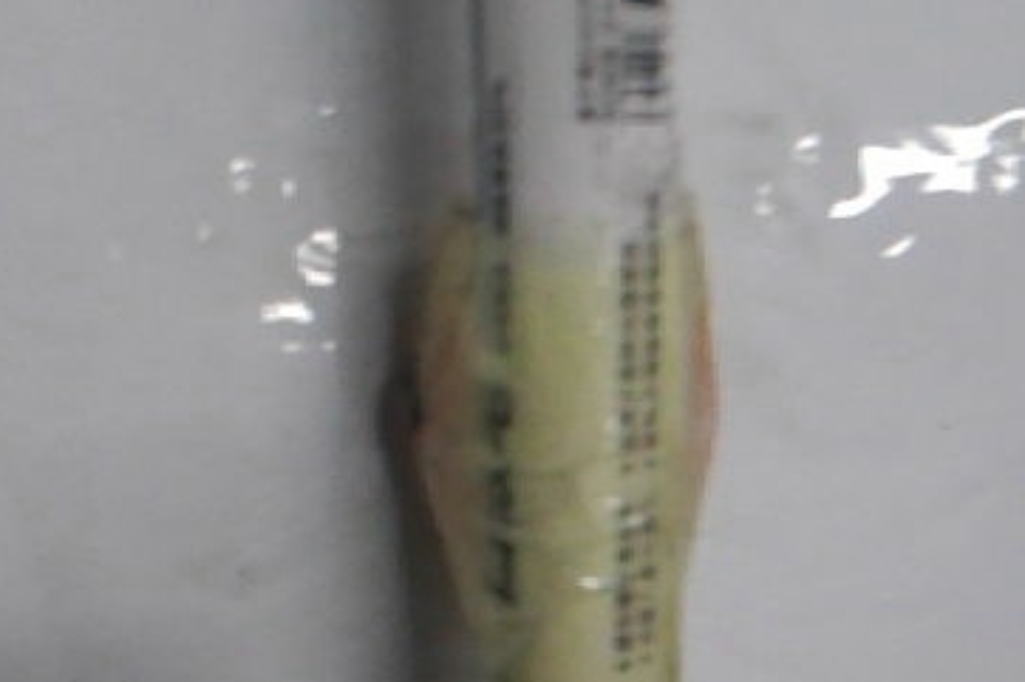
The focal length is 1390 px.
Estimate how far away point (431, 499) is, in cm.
13.6
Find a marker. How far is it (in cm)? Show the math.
Position in the image: (567, 533)
Edge pixels: (420, 455), (709, 455)
Size in the image = 709 - 420 = 289 px
Physical size ≈ 2.8 cm
Depth = focal length × physical size / size in the image = 1390 × 2.8 / 289 = 13.5 cm
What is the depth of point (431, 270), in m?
0.14
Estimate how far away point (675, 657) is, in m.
0.13
